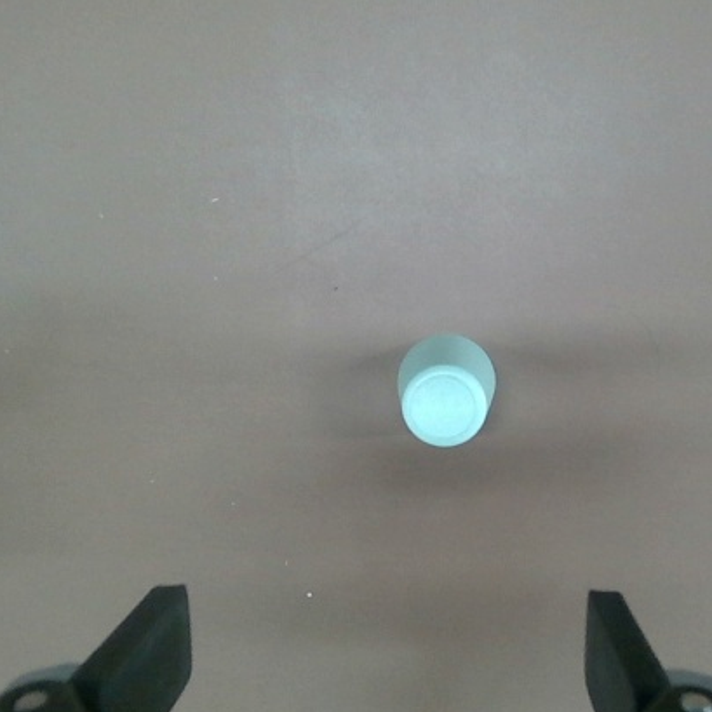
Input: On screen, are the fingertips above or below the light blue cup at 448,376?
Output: below
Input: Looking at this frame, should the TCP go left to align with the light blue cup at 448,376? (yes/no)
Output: no
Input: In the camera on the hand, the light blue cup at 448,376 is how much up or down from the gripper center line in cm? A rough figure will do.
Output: up by 2 centimeters
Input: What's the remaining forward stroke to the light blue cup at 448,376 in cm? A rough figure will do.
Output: 27 centimeters
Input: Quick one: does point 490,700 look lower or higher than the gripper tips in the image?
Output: lower
